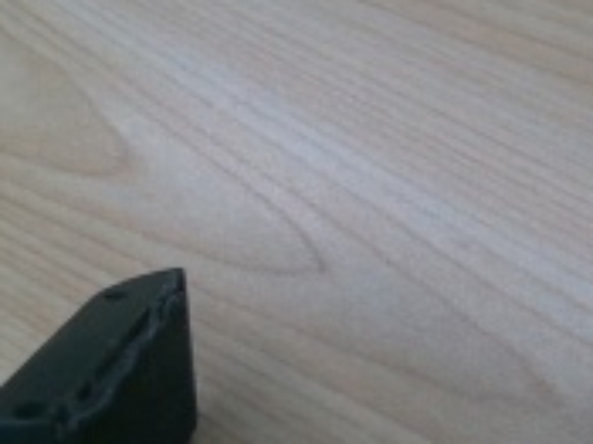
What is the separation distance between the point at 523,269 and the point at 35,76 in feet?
0.318

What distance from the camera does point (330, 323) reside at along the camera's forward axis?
113mm

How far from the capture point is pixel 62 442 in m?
0.063

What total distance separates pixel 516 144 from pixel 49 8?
9.6cm

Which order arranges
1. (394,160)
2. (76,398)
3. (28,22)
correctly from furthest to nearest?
1. (28,22)
2. (394,160)
3. (76,398)

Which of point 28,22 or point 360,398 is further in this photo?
point 28,22

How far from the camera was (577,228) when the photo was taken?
0.385 ft

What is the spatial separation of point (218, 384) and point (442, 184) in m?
0.050

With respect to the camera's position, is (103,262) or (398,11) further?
(398,11)

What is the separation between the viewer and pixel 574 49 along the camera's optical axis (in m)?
0.138

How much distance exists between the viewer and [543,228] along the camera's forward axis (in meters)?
0.118

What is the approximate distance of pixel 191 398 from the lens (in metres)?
0.106

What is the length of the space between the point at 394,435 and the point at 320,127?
57 mm

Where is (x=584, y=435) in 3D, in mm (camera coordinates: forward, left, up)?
(100, -41, -31)

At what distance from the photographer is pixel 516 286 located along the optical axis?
113mm

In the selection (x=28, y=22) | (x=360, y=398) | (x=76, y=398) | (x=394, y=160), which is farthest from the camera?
(x=28, y=22)

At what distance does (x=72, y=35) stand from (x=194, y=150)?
0.039m

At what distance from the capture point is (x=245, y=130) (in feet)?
0.443

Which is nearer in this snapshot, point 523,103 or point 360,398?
point 360,398

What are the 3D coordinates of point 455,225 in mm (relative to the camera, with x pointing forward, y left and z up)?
(120, -27, -1)

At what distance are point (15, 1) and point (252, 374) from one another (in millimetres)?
96

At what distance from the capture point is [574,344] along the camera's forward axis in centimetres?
10.7

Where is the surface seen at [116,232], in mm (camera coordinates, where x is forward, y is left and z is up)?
(126, 29, -2)
